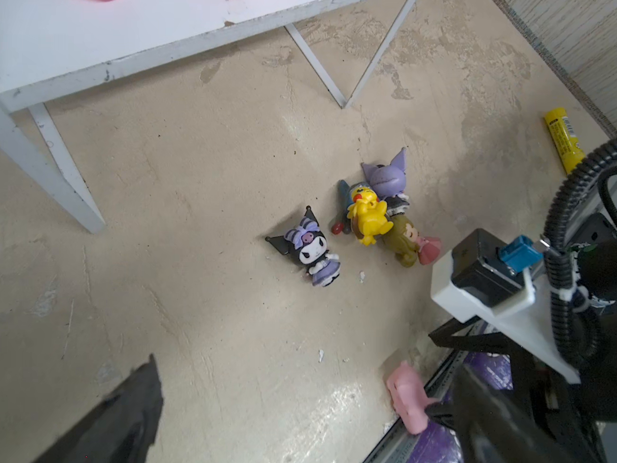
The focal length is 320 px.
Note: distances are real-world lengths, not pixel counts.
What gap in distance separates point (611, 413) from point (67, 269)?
37.8 centimetres

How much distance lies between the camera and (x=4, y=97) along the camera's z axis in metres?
0.12

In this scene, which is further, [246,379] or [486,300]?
[246,379]

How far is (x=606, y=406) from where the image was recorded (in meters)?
0.19

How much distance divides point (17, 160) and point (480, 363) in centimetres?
37.5

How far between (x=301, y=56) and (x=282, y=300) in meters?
0.27

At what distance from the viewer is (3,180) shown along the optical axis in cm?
25.7

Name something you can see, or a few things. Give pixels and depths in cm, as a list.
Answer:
- yellow blue-hooded figurine (367, 216): 29.3 cm
- lilac eared figurine (386, 176): 32.5 cm
- blonde girl figurine (404, 243): 31.3 cm

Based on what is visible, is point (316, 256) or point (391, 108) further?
point (391, 108)

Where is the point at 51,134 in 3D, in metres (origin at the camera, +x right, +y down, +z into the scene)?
(-0.228, -0.081, 0.274)

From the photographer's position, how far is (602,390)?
0.631 feet

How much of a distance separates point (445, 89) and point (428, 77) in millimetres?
29

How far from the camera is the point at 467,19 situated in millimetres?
499

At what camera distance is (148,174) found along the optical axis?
0.955 ft

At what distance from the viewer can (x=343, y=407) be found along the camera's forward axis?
0.946 ft

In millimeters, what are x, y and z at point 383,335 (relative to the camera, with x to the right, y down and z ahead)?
(71, 92, 315)

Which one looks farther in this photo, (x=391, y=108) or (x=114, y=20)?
(x=391, y=108)

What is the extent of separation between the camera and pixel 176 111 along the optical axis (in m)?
0.31
